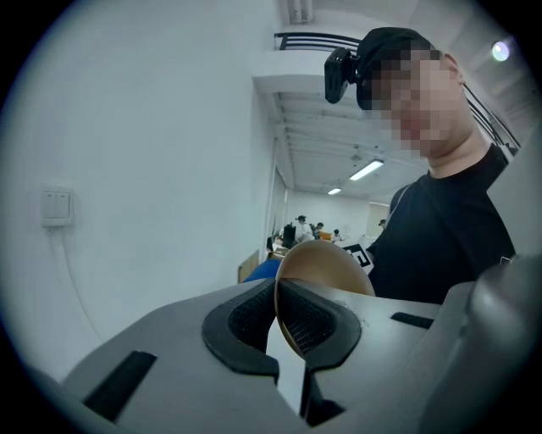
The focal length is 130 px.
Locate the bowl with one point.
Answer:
[326, 270]

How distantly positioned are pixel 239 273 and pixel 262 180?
44.26 inches

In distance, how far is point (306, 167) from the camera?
3.216m

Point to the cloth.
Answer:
(260, 270)

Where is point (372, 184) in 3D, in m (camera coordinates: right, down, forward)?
(2.837, -0.937, 3.102)

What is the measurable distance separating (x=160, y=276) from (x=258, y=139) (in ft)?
4.466

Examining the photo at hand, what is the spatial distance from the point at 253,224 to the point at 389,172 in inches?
123.22

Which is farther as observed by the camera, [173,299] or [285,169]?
[285,169]

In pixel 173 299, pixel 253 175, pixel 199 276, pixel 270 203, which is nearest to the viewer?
pixel 173 299

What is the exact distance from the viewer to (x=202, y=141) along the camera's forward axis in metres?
0.524

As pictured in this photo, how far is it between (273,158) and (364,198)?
13.973 feet

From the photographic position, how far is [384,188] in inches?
121.02

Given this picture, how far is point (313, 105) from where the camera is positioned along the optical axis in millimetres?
1264

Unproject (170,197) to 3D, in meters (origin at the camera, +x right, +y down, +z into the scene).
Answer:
(-0.400, -0.077, 0.417)

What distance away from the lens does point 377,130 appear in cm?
130.3

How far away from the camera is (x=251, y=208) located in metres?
1.326

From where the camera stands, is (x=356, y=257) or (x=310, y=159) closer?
(x=356, y=257)

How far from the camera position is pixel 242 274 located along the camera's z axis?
118.9 cm

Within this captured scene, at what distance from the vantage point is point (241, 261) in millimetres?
1196
